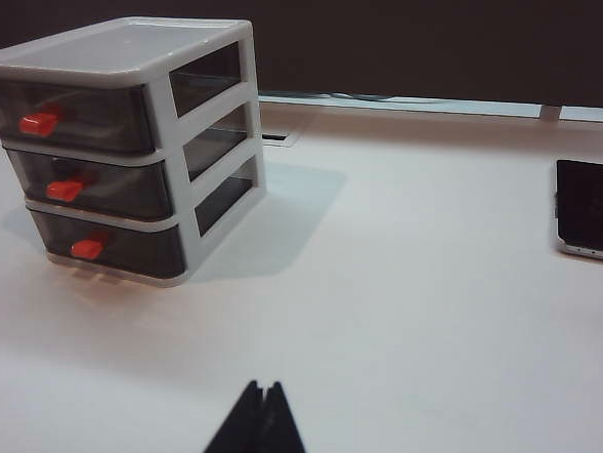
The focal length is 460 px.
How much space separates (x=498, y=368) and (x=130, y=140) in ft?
0.87

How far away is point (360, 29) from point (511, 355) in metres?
0.46

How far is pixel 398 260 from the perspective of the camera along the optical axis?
0.37 m

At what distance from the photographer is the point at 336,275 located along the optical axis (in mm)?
363

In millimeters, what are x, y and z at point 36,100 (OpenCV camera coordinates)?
(-169, -80, 301)

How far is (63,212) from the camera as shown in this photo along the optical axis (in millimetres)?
350

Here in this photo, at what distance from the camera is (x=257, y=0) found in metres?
0.62

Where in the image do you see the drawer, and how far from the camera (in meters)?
(121, 145), 0.295 meters

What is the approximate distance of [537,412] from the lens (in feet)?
0.84

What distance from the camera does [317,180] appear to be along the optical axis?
19.44 inches

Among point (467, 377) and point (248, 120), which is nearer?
point (467, 377)

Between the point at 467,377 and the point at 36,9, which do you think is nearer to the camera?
the point at 467,377

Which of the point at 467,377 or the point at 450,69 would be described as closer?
the point at 467,377

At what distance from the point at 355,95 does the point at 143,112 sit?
46.9 cm

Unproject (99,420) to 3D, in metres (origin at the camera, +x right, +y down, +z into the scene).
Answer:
(-0.112, 0.108, 0.265)

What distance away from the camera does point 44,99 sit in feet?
0.98

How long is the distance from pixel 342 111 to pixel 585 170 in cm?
32.5

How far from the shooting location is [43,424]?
26.4cm
